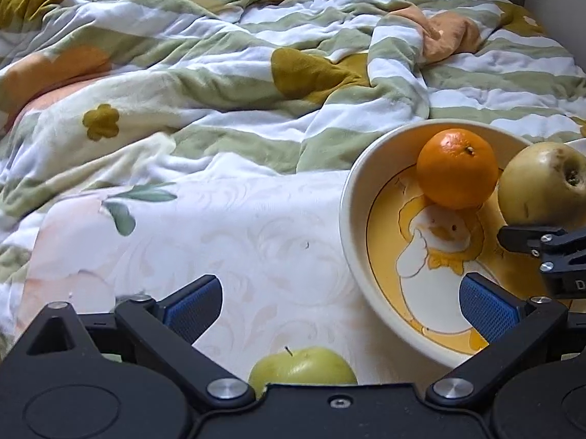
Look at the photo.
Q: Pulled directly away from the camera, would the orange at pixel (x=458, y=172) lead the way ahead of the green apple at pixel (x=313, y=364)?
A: yes
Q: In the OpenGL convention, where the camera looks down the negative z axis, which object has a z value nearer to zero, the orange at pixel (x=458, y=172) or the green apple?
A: the green apple
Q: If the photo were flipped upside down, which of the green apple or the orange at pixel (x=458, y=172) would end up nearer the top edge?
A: the green apple
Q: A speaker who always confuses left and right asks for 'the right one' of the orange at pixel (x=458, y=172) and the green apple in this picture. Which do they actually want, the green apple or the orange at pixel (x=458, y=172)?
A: the green apple
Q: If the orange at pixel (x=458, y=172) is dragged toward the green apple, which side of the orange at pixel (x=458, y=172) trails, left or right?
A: right
